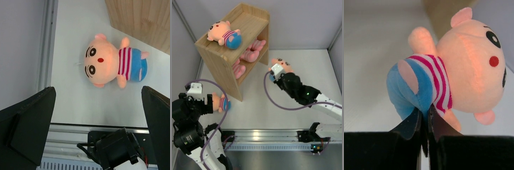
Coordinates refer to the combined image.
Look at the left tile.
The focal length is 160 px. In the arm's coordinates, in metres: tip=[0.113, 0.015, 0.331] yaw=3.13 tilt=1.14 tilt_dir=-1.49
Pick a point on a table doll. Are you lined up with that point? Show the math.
Table doll: pixel (111, 63)
Spot straight below the gripper: (122, 105)
Offset right in the image ≈ -0.018 m
Offset up in the image ≈ 0.098 m
Image right, in the arm's axes = (cos(yaw), sin(yaw)) = (cos(3.13), sin(3.13)) = (-1.000, 0.012)
Image up, in the arm's axes = (-sin(yaw), cos(yaw)) = (-0.012, -1.000)
Move = offset right × image right + offset up × image up = -0.018 × (-1.000, 0.012) + 0.098 × (-0.012, -1.000) = (0.017, -0.098) m
Target = tip + move = (0.113, 0.015) + (0.017, -0.098) = (0.130, -0.083) m
Length of the move = √(0.017² + (-0.098)²) = 0.099 m
Lined up (within 0.02 m)? 0.099 ≥ 0.02, so no
